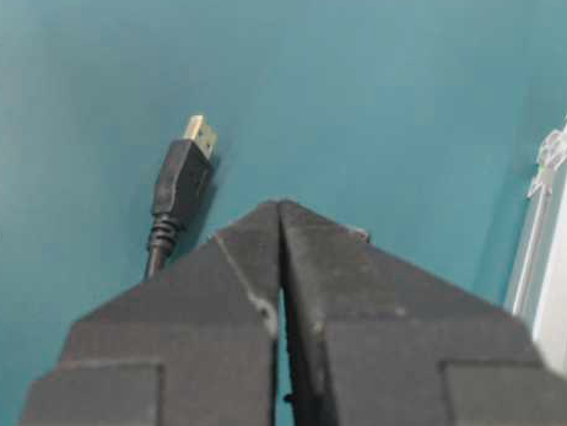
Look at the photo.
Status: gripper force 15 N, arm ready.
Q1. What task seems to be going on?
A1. Probably picking up or handling a cable

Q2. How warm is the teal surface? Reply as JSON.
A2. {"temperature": null, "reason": "can't tell from a photo"}

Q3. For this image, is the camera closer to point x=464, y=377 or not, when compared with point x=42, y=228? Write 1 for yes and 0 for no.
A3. 1

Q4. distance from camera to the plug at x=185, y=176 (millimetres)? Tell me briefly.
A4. Around 242 millimetres.

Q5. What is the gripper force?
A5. 15 N

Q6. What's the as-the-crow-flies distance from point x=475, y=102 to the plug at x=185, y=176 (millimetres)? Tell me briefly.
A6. Best guess: 129 millimetres.

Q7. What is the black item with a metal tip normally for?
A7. Connecting electronic devices

